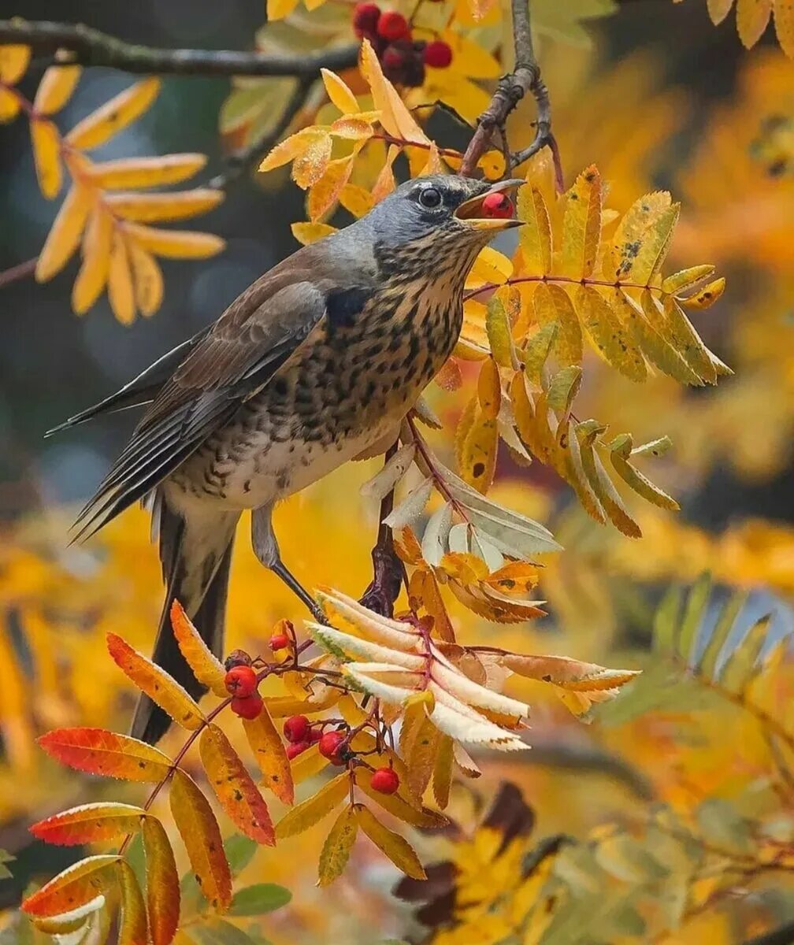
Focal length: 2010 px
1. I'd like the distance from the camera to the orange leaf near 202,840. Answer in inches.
24.4 inches.
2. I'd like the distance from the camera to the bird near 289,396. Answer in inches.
32.6 inches.
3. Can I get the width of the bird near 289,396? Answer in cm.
8.6 centimeters.
